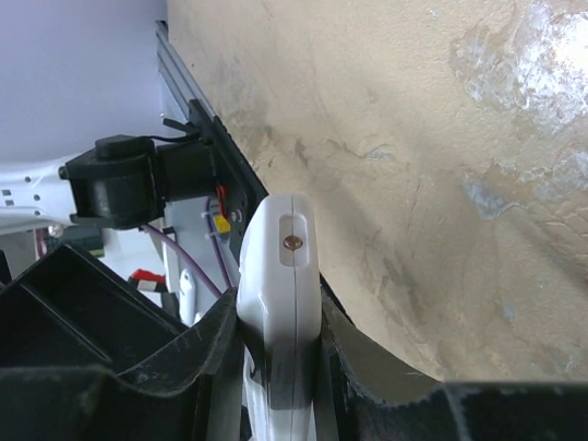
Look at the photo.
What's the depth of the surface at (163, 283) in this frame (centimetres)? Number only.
100.2
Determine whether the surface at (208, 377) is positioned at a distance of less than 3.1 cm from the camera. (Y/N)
N
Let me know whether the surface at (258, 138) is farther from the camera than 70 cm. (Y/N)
N
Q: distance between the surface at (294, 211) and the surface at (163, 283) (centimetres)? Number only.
94.5
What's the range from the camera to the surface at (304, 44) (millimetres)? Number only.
283
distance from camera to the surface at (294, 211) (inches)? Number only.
4.8
